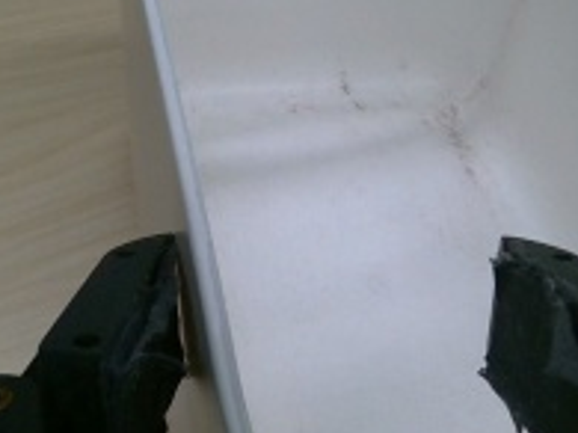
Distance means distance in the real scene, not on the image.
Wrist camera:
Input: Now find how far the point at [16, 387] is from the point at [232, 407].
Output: 0.024 metres
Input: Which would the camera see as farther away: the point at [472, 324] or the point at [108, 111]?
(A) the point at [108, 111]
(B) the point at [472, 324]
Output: (A)
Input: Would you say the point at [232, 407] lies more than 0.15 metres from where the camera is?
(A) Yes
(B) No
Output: (B)
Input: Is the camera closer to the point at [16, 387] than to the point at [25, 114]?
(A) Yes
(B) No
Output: (A)
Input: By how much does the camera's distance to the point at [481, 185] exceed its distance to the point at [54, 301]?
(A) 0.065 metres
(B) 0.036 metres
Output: (A)
